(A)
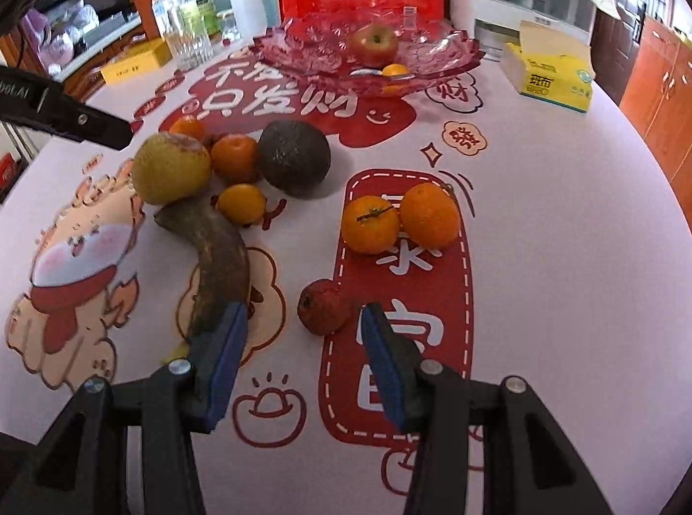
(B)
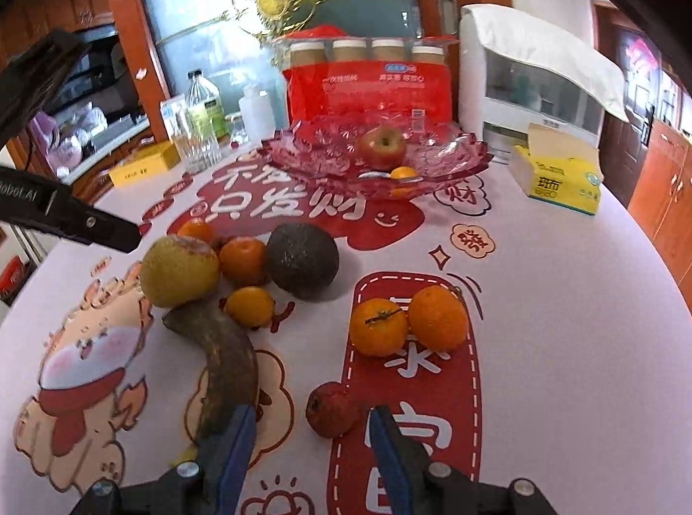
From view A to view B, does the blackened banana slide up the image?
no
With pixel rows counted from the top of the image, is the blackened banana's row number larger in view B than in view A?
yes
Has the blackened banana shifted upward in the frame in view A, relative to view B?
yes
